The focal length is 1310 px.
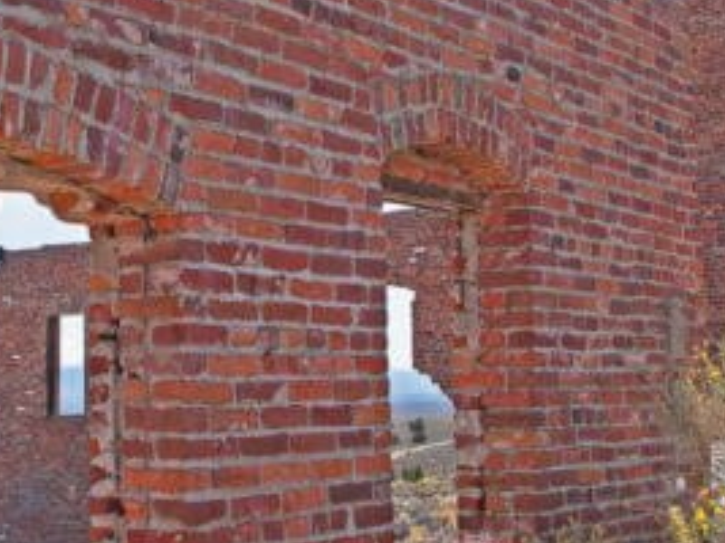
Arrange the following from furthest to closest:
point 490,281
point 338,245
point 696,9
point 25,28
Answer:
point 696,9 > point 490,281 > point 338,245 > point 25,28

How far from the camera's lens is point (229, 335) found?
4.32 m

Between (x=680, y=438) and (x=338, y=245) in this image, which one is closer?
(x=338, y=245)

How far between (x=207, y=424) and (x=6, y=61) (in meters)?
1.34

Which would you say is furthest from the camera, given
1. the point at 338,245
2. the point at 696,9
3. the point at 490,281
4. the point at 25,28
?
the point at 696,9

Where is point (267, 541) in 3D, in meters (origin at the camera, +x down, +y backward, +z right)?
(0.90, -4.37, -0.32)

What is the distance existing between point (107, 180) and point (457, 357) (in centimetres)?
270

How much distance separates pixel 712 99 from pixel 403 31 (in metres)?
13.6

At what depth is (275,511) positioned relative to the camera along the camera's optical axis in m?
4.42

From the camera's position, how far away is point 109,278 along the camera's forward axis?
14.1ft

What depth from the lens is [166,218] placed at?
421cm

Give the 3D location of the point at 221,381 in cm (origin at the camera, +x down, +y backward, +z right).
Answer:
(36, -427, -47)

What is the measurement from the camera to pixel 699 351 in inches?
296

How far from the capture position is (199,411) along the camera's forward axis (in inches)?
164

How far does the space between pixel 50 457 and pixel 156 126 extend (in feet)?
55.1

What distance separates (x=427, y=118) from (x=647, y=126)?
2290mm

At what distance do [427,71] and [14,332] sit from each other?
16.1 m

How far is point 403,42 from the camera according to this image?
17.6 ft

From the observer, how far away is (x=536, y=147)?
6.24 m

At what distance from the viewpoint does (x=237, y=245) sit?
4390 millimetres

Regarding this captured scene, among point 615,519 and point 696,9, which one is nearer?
point 615,519

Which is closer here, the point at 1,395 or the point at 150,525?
the point at 150,525

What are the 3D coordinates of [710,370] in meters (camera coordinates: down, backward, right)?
(0.46, -6.45, 1.61)
